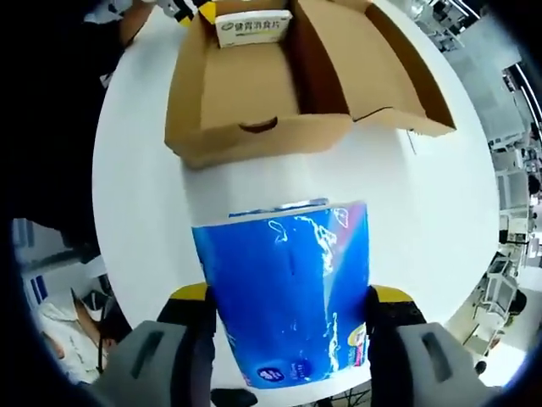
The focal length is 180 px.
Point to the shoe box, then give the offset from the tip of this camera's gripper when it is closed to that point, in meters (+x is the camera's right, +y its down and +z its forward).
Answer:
(254, 93), offset (-0.050, -0.213, 0.084)

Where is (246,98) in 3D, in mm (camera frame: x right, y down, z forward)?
(-49, -148, 211)

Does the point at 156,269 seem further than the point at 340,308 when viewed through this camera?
Yes

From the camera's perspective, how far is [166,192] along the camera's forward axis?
0.199 m

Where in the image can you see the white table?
(440,212)

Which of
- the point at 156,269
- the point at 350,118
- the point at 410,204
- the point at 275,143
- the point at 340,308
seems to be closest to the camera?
the point at 340,308

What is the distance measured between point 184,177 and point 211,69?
0.606 feet

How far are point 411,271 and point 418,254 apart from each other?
0.032 m

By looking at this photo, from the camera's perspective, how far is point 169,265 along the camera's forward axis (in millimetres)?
197

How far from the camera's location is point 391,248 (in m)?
0.227

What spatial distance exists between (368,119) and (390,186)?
14.6 cm

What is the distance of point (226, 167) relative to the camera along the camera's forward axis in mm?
208

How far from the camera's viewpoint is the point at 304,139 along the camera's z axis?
0.550ft

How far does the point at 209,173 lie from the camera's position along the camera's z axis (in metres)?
0.206

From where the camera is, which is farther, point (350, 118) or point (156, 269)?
point (156, 269)

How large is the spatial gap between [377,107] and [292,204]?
0.146 metres

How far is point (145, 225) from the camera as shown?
19.4cm

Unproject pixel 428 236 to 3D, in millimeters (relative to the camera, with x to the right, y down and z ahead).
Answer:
(258, 54, 236)

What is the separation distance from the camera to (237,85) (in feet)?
0.690
